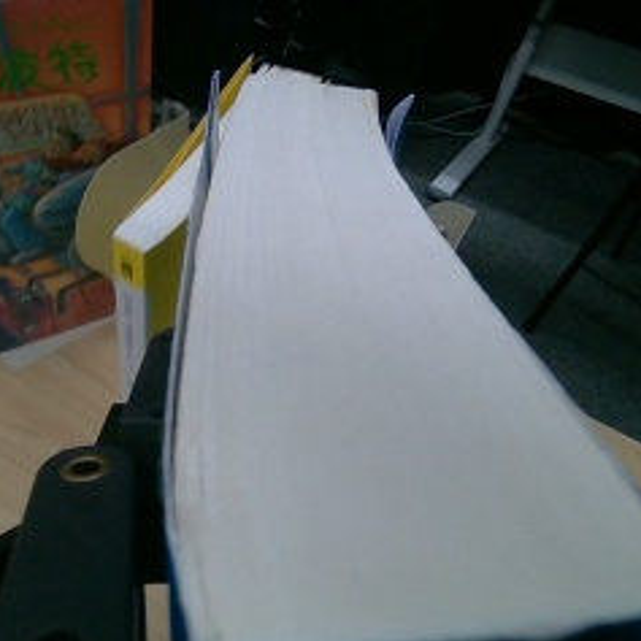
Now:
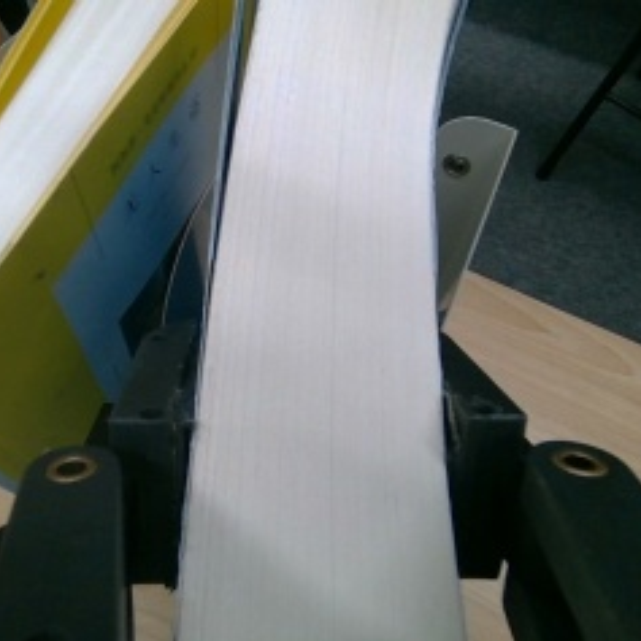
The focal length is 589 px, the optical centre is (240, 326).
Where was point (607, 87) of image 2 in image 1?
[581, 258]
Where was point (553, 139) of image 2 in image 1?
[538, 299]
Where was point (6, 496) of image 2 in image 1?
hidden
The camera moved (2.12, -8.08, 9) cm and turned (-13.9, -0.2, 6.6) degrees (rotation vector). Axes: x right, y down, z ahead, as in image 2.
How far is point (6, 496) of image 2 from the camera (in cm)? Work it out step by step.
Same point in image 1: hidden, so can't triangulate
Depth ≈ 30.0 cm
